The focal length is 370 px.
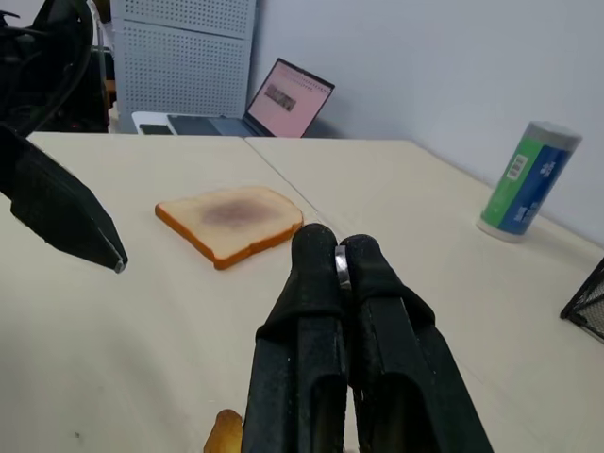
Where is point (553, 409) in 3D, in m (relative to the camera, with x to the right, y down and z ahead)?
(0.178, 0.127, 0.261)

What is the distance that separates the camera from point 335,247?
88 millimetres

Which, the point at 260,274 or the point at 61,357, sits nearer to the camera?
the point at 61,357

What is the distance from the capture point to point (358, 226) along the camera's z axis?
435 millimetres

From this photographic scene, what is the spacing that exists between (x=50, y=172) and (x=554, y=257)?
1.757ft

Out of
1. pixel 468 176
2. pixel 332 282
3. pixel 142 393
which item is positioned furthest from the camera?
pixel 468 176

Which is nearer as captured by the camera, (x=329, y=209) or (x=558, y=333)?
(x=558, y=333)

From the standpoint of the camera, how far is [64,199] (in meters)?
0.13

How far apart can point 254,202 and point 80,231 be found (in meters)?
0.28

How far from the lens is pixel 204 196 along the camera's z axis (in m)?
0.39

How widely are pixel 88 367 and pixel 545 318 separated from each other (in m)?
0.38

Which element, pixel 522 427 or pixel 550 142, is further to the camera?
pixel 550 142

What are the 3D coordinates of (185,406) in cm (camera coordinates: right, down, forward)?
(-6.3, 9.9, 20.7)

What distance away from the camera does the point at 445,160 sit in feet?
2.43

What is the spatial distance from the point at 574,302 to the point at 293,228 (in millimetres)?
270

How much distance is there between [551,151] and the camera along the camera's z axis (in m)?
0.42

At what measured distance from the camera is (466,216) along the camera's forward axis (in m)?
0.52

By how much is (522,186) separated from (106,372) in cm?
46.2

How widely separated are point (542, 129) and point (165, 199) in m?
0.42

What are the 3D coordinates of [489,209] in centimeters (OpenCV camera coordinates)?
(24.6, -2.4, 48.4)

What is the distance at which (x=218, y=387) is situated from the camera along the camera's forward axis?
221 mm

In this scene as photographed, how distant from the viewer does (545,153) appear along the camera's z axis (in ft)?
1.39

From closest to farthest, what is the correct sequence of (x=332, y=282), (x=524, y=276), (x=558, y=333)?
(x=332, y=282) < (x=558, y=333) < (x=524, y=276)
